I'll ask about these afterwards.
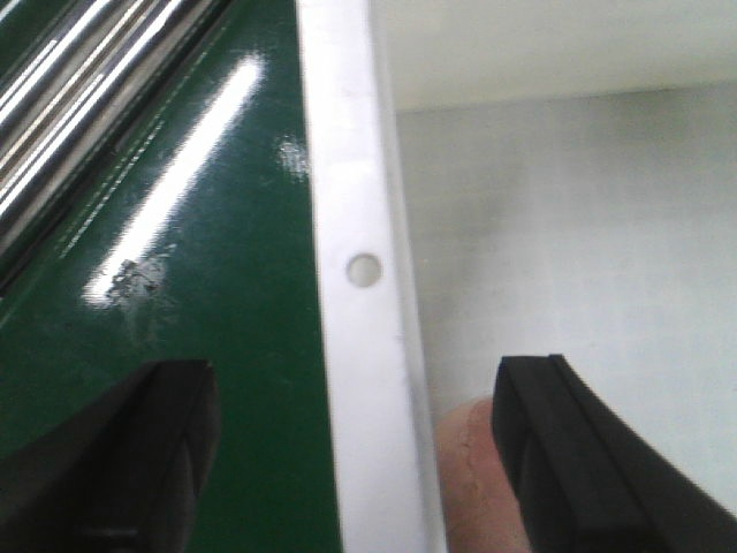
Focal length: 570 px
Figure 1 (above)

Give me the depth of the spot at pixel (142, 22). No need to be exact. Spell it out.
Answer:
three hundred sixty-one millimetres
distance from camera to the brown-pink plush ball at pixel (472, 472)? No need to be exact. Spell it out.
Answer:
two hundred thirty-four millimetres
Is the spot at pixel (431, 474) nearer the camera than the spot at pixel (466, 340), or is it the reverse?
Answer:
the spot at pixel (431, 474)
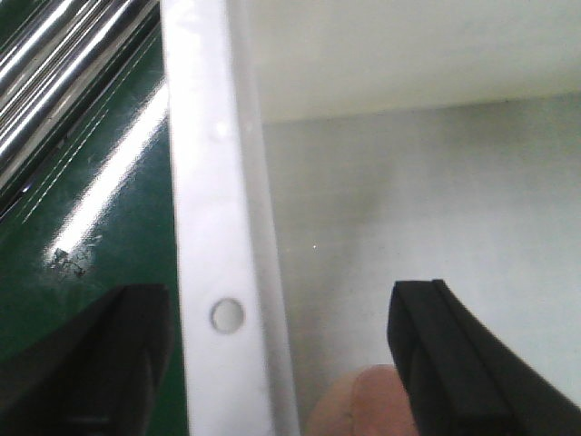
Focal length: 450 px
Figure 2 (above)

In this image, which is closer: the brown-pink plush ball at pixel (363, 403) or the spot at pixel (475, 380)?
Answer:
the spot at pixel (475, 380)
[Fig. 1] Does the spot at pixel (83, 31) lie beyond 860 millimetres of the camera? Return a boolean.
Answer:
false
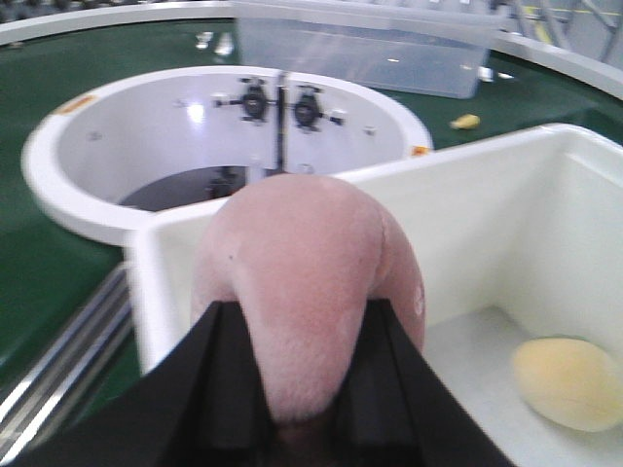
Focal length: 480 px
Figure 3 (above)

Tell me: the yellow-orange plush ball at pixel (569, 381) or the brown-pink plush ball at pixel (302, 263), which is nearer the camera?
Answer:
the brown-pink plush ball
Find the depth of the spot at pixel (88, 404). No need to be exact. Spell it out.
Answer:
four hundred twenty-five millimetres
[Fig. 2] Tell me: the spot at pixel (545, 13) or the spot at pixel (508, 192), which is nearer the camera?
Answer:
the spot at pixel (545, 13)
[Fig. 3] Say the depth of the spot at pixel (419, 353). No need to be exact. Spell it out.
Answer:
ninety-four millimetres
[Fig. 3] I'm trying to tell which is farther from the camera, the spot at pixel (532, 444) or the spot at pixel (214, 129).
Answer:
the spot at pixel (214, 129)
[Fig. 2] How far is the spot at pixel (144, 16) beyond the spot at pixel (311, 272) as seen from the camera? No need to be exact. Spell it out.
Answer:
fifty-seven millimetres
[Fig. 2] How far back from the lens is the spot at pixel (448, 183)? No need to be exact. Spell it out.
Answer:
three hundred eleven millimetres
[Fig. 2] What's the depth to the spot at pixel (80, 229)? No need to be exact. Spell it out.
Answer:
three hundred nine millimetres
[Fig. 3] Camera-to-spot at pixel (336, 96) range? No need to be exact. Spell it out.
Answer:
nine hundred ninety-five millimetres
